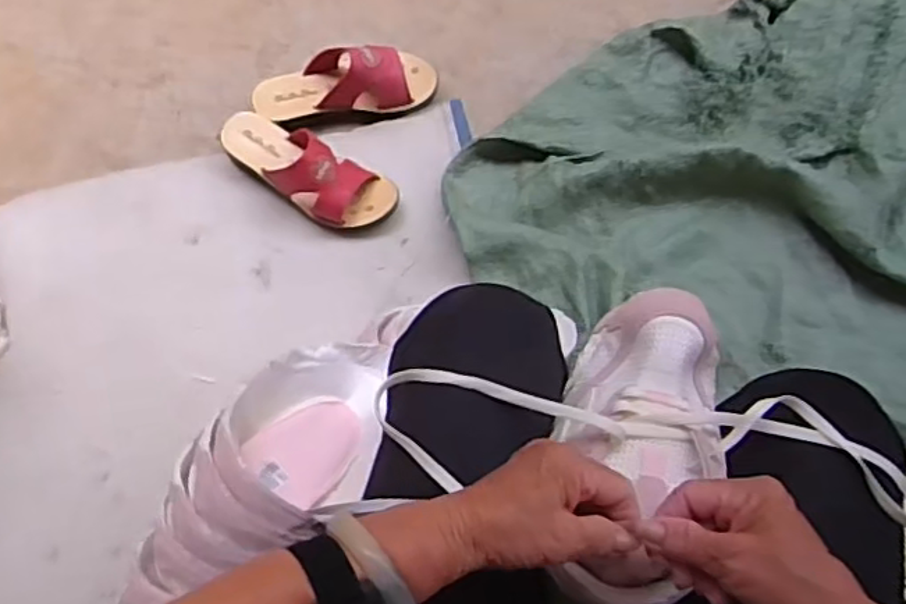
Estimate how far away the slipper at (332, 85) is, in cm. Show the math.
Opposite edges: (252, 92), (438, 76)
True size across the line of sight: about 23.7 cm
Apparent size = sqrt((438 - 252)^2 + (92 - 76)^2) = 187 px
Focal length: about 810 px
Distance from the camera = focal length * true size / apparent size = 810 * 23.7 / 187 = 102.7 cm
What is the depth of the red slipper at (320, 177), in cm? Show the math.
Opposite edges: (224, 122), (384, 219)
True size across the line of sight: about 22.8 cm
Apparent size = sqrt((384 - 224)^2 + (219 - 122)^2) = 187 px
Distance from the camera = focal length * true size / apparent size = 810 * 22.8 / 187 = 98.8 cm
